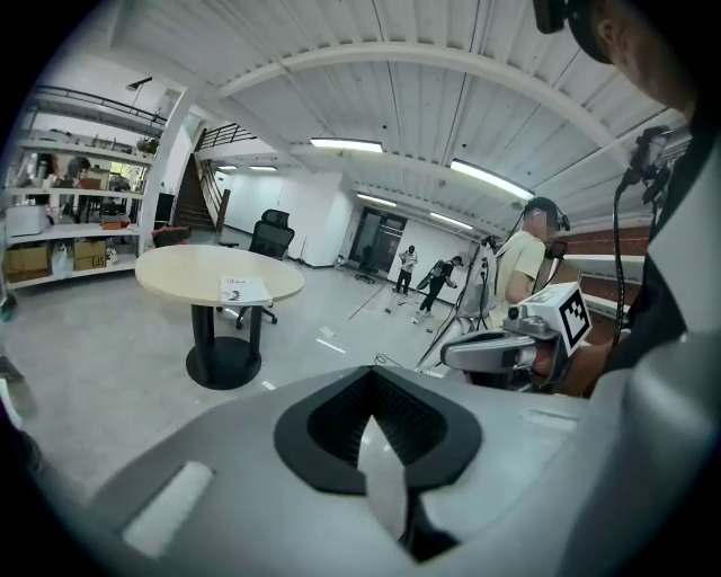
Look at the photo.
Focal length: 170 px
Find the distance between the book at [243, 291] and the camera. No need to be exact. 24 in
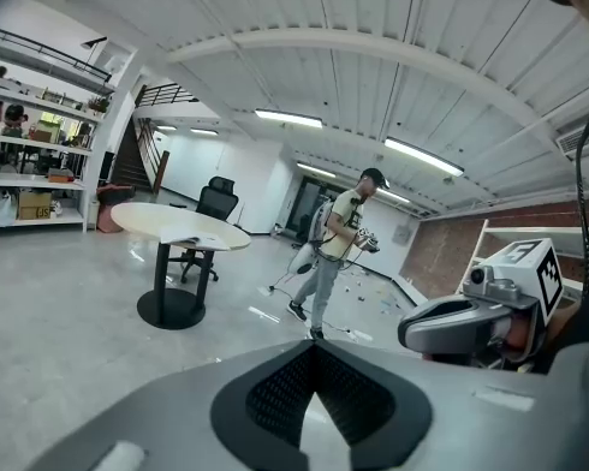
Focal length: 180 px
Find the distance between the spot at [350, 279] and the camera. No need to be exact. 166 in
